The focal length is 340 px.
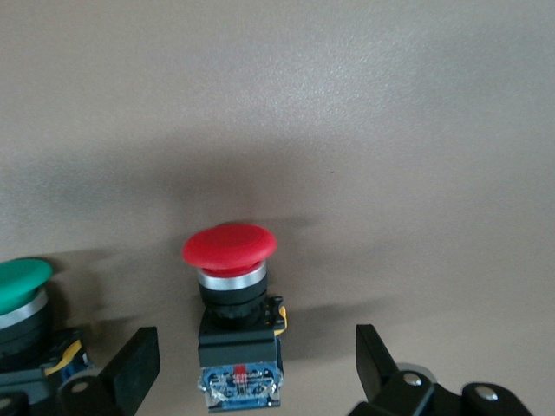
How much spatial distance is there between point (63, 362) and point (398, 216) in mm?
169

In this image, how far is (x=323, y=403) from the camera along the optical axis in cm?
18.6

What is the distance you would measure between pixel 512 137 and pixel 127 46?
0.179 meters

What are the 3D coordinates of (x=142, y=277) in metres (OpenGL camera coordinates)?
(-0.068, -0.034, -0.165)

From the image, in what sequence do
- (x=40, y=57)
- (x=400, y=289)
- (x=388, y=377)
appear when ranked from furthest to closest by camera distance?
1. (x=400, y=289)
2. (x=40, y=57)
3. (x=388, y=377)

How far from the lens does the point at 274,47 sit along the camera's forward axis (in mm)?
145

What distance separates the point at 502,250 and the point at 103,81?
0.678 ft

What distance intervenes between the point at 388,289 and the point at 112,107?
158mm

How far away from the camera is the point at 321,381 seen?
183 mm

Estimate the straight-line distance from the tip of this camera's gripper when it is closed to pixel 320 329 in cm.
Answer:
3.5

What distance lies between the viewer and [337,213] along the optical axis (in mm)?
162

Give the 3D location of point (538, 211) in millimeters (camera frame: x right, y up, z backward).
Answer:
(129, -1, -166)

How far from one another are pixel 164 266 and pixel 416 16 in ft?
0.533

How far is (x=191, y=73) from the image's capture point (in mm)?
145

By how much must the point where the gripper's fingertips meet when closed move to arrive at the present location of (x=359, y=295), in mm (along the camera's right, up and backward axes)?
(52, 15, -9)

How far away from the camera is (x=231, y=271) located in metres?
0.140

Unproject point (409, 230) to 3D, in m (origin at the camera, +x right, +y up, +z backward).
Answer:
(0.064, -0.011, -0.166)

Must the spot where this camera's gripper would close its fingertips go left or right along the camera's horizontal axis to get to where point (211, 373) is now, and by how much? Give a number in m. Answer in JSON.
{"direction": "left", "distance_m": 0.019}

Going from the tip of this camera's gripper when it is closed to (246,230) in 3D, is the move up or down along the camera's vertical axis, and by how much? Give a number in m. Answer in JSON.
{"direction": "up", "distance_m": 0.050}

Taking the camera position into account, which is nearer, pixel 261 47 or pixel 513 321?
pixel 261 47

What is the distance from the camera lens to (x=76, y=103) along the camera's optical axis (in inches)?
5.75

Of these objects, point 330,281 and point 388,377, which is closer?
point 388,377

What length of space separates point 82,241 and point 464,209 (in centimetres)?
18.6

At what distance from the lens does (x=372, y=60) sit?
0.147 metres

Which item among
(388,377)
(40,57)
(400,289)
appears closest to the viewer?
(388,377)

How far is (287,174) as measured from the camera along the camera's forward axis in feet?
0.516

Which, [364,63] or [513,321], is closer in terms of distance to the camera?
[364,63]
